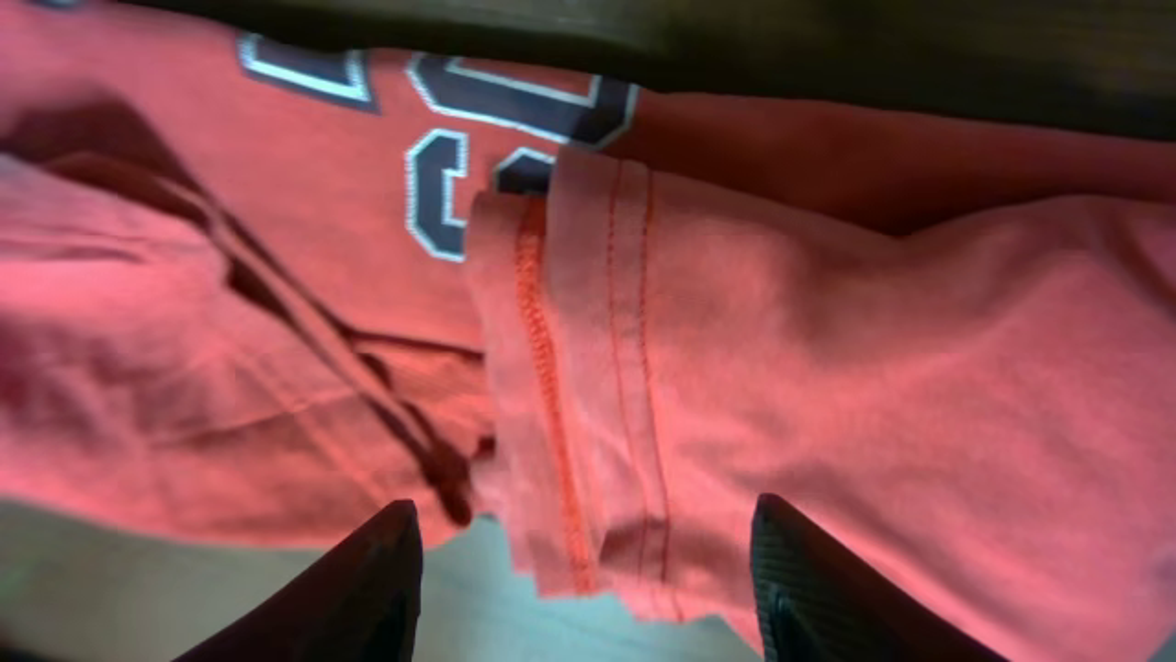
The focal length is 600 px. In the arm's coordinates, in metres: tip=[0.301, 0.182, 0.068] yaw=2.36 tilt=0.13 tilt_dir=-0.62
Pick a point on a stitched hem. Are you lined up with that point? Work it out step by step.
Stitched hem: at (572, 370)
Spot straight below the gripper: (604, 419)
Gap right in the image ≈ -0.007 m
Gap up in the image ≈ 0.011 m
Image right, in the arm's axes = (cos(yaw), sin(yaw)) = (cos(2.36), sin(2.36)) = (-0.710, 0.704)
Image up, in the arm's axes = (-sin(yaw), cos(yaw)) = (-0.704, -0.710)
Move = gap right * image right + gap up * image up = -0.007 * (-0.710, 0.704) + 0.011 * (-0.704, -0.710) = (-0.003, -0.013) m
Target = tip + move = (0.301, 0.182) + (-0.003, -0.013) = (0.298, 0.169) m
Distance to move = sqrt((-0.003)^2 + (-0.013)^2) = 0.013 m
Lined up (within 0.02 m)? 0.013 < 0.02, so yes
